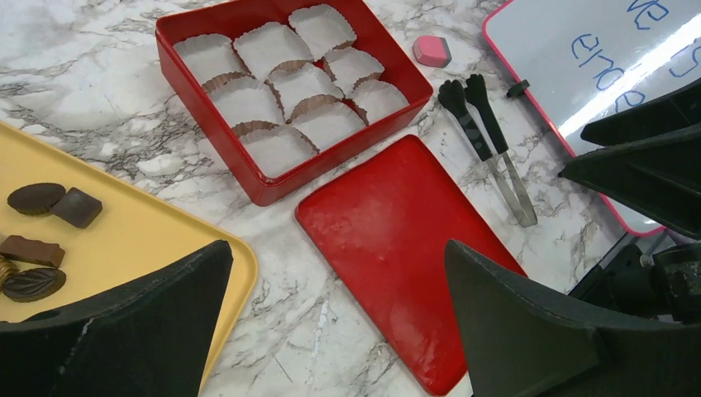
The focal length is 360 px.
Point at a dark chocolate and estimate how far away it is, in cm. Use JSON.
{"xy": [32, 284], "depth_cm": 26.9}
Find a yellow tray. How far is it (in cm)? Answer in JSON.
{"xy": [142, 235], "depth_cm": 32.2}
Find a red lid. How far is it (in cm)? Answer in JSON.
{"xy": [380, 219], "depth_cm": 41.6}
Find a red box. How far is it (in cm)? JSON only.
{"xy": [230, 18], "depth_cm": 39.9}
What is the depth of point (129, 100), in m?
0.365
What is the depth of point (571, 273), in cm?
49.6
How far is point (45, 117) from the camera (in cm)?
33.0
